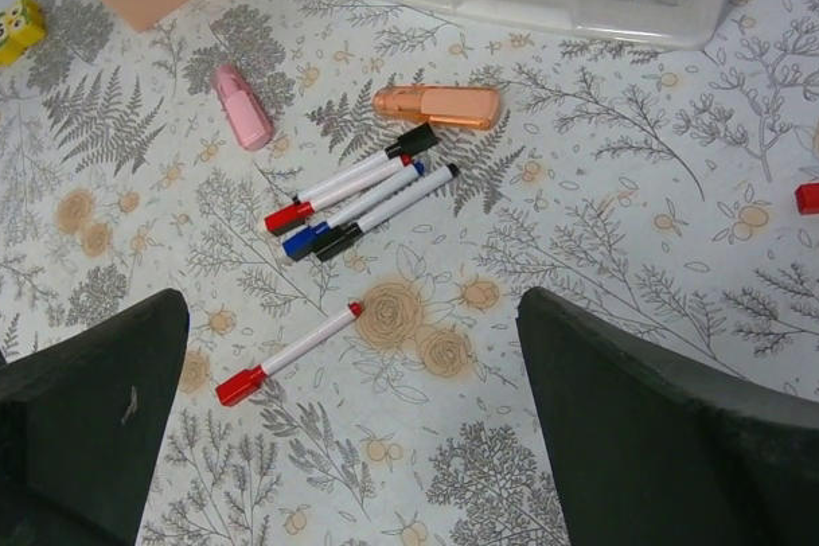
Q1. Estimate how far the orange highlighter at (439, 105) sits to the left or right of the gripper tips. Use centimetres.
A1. I'd say 5.5 centimetres right.

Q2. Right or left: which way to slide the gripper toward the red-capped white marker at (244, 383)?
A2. The red-capped white marker at (244, 383)? left.

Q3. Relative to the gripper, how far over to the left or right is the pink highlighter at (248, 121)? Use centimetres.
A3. From here, 7.8 centimetres left.

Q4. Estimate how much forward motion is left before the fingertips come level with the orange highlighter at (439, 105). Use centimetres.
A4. Roughly 22.0 centimetres ahead of the tips.

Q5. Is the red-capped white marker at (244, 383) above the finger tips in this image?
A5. No.

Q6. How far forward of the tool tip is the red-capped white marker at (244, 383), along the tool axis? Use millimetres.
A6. About 76 millimetres.

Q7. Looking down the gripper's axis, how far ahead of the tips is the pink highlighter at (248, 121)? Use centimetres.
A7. 25.3 centimetres along the approach axis.

